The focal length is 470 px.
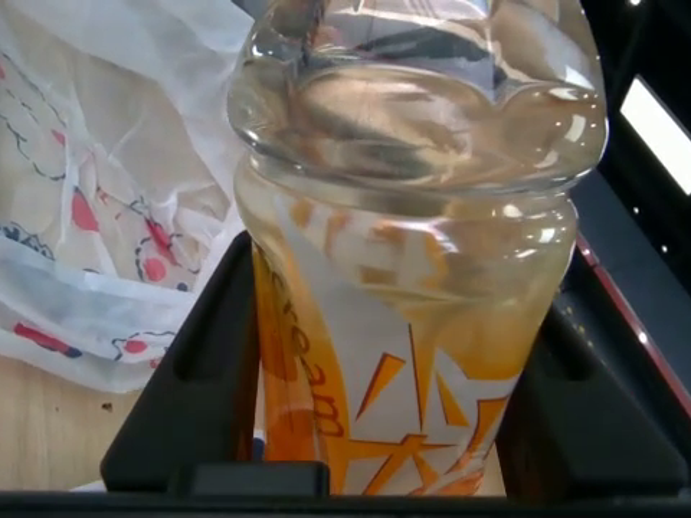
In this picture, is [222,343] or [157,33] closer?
[222,343]

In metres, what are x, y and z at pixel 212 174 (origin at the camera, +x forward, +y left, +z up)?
(0.429, 0.121, 0.077)

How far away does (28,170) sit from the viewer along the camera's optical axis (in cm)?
25.5

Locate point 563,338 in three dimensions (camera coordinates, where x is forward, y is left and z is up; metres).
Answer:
(0.089, -0.040, -0.015)

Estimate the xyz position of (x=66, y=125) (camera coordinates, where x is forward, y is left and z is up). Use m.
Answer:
(0.309, 0.185, 0.089)

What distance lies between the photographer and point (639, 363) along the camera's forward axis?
2063mm

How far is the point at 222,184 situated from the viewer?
1.412 feet

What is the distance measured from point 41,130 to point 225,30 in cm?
16.8

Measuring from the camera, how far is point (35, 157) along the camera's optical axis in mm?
266

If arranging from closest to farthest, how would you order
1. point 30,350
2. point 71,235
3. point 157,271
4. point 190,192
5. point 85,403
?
point 30,350 < point 85,403 < point 71,235 < point 157,271 < point 190,192

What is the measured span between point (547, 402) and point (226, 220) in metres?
0.33

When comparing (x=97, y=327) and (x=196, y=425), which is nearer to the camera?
(x=196, y=425)

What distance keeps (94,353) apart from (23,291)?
4.0 cm

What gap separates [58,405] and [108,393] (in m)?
0.03

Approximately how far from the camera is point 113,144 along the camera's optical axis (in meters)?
0.35

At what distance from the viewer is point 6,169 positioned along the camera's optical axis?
23.9 centimetres

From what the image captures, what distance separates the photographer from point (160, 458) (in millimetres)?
63

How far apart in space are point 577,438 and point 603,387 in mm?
13

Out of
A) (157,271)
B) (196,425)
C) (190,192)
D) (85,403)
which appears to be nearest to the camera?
(196,425)

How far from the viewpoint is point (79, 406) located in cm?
21.4

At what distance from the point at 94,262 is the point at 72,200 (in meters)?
0.04

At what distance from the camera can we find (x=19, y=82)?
28.2 centimetres

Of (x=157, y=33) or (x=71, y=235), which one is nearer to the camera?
(x=71, y=235)
